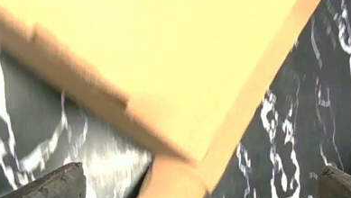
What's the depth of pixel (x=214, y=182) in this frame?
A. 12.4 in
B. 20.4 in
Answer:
A
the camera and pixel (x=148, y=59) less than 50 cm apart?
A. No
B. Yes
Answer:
B
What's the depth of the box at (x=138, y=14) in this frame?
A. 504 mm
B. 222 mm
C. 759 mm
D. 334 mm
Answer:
B
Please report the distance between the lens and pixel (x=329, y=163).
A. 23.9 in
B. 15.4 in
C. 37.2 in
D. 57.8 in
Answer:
B
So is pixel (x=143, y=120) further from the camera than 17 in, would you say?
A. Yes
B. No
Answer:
B
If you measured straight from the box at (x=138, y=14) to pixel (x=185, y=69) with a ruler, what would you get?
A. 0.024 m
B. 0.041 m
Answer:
B
